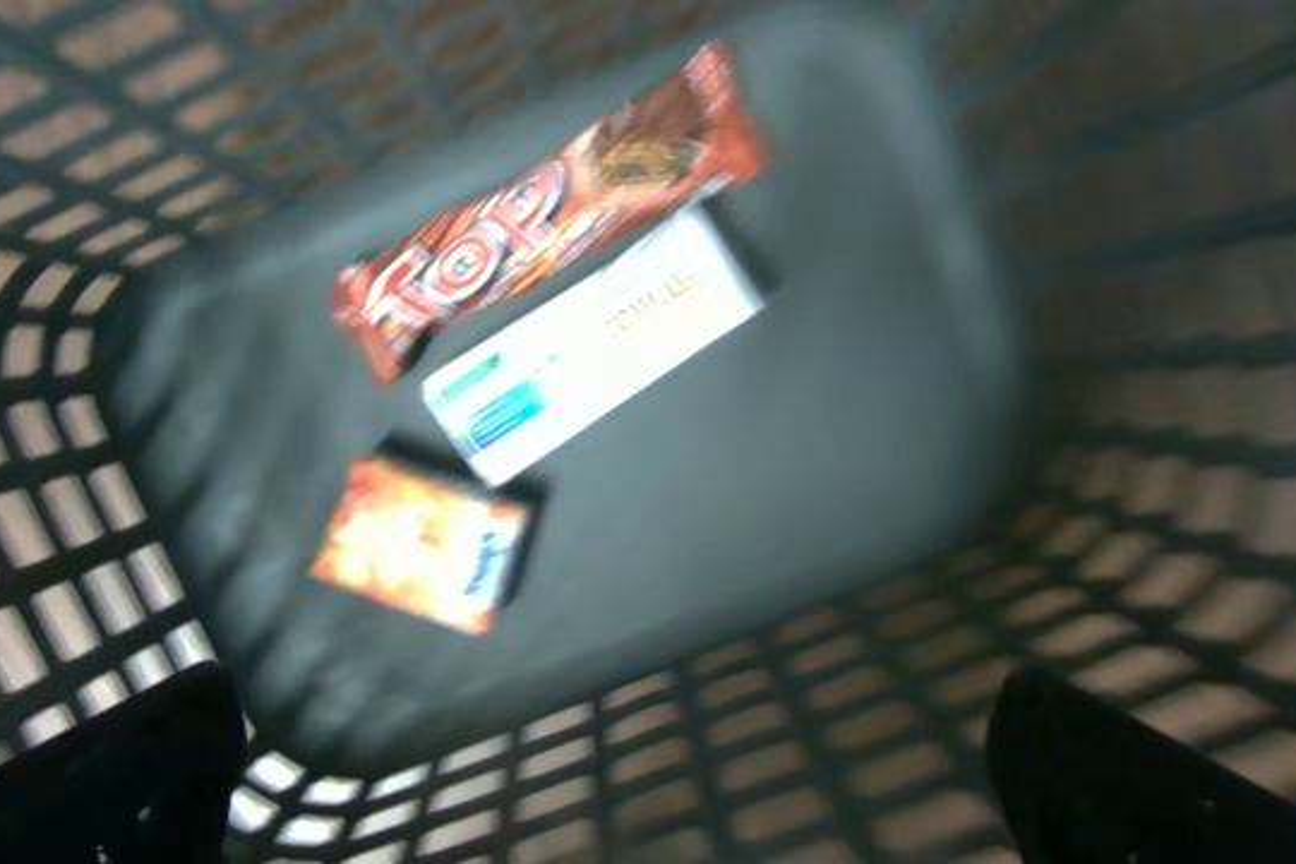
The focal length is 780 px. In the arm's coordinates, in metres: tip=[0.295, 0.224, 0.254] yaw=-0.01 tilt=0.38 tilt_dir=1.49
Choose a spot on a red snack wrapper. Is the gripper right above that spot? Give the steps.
Red snack wrapper: pixel (675, 147)
Spot straight below the gripper: (590, 470)
Gap right in the image ~ 0.032 m
Gap up in the image ~ 0.128 m
Image right, in the arm's axes = (cos(yaw), sin(yaw)) = (cos(-0.01), sin(-0.01)) = (1.000, -0.010)
Image up, in the arm's axes = (-sin(yaw), cos(yaw)) = (0.010, 1.000)
Move = gap right * image right + gap up * image up = 0.032 * (1.000, -0.010) + 0.128 * (0.010, 1.000) = (0.033, 0.128) m
Target = tip + move = (0.295, 0.224) + (0.033, 0.128) = (0.328, 0.352) m
Distance to move = sqrt(0.033**2 + 0.128**2) = 0.132 m
Lined up (within 0.02 m)? 0.132 >= 0.02, so no
